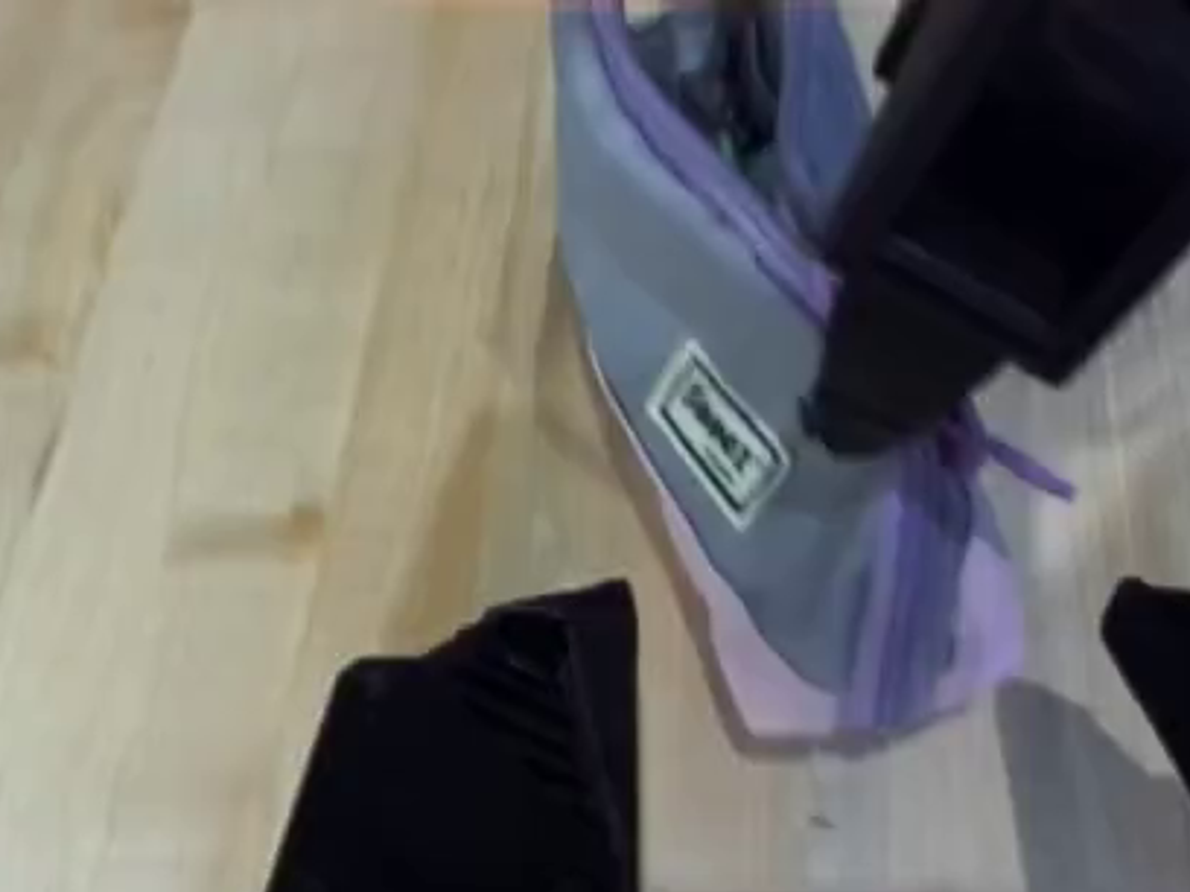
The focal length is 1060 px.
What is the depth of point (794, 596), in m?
0.232
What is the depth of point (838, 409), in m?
0.175
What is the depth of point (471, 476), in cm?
31.5
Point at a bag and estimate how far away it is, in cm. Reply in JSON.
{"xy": [844, 558], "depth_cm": 21.9}
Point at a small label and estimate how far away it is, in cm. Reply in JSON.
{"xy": [718, 435], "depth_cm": 22.8}
